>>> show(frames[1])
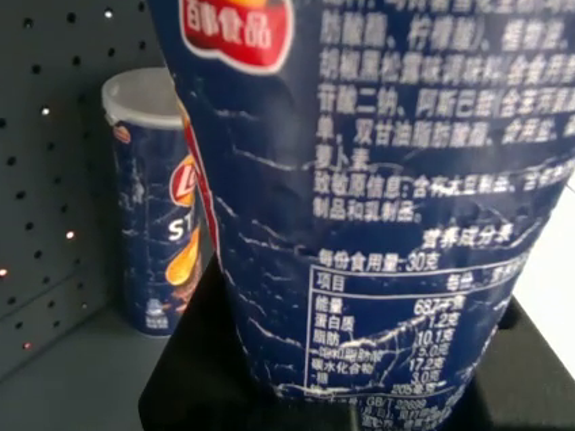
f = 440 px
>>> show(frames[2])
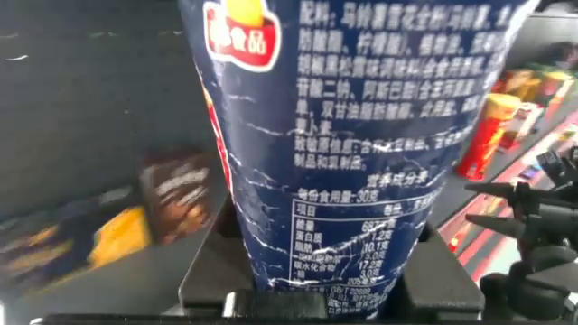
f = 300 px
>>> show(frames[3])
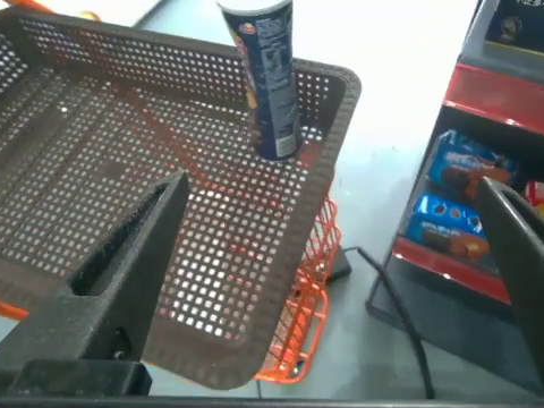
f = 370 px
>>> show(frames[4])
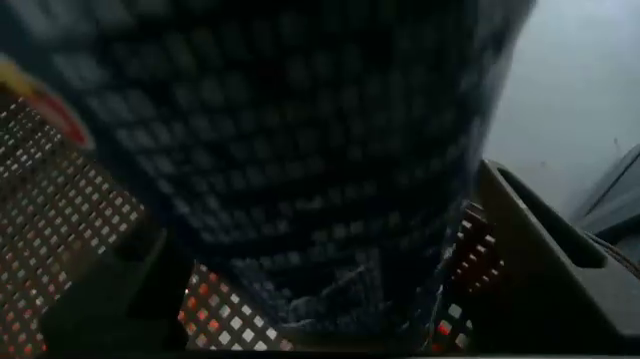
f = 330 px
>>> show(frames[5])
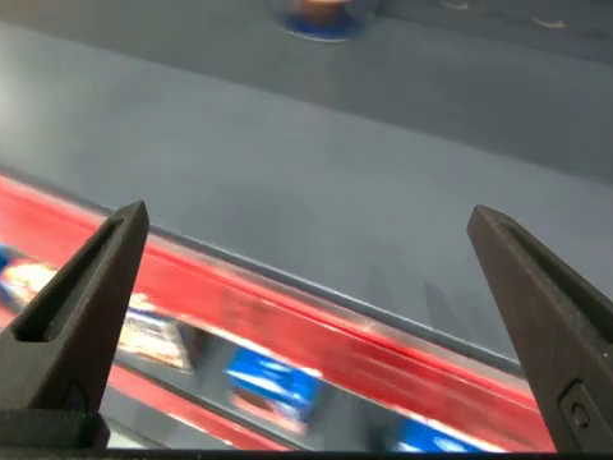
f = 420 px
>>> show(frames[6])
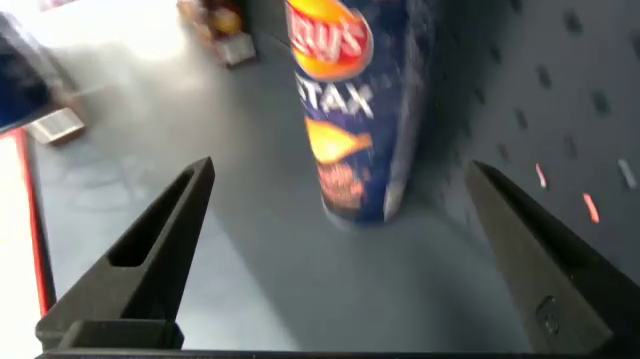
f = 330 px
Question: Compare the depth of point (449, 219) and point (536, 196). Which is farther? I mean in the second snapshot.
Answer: Point (449, 219).

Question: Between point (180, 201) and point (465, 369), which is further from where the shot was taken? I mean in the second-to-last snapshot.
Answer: The farther one is point (180, 201).

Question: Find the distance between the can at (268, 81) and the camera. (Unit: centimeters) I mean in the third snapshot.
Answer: 35.1 centimeters or so.

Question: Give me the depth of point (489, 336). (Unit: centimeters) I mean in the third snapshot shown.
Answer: Point (489, 336) sits about 102.8 centimeters away.

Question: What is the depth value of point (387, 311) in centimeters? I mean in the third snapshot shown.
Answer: Approximately 110.9 centimeters.

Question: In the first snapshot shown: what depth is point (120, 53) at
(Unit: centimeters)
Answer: I'd say 26.9 centimeters.

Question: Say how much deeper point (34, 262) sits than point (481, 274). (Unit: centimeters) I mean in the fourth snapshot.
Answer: Approximately 8.4 centimeters.

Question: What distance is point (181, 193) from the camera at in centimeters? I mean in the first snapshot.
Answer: Roughly 26.5 centimeters from the viewpoint.

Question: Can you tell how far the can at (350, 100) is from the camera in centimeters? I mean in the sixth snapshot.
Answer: It's 18.9 centimeters away.

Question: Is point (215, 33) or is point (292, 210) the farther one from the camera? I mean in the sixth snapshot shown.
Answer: Point (215, 33), it's more distant.

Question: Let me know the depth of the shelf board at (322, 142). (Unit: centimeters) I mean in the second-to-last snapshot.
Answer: 26.1 centimeters from the camera.

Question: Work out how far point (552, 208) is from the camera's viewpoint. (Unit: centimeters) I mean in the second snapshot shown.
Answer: Point (552, 208) sits about 40.3 centimeters away.

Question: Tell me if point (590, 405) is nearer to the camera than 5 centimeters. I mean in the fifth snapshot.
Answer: No.

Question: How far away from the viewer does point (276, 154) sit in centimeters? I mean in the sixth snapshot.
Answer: The camera is 35.6 centimeters from point (276, 154).

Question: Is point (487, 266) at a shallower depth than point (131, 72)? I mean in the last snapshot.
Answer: Yes.

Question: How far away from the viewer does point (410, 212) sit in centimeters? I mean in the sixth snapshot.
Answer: Approximately 29.7 centimeters.

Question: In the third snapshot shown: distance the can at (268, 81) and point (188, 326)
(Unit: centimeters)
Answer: roughly 25.5 centimeters

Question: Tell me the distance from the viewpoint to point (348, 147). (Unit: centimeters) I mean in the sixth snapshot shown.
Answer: Maybe 21.9 centimeters.

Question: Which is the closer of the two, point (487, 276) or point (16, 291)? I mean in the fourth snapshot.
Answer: Point (487, 276) is closer to the camera.

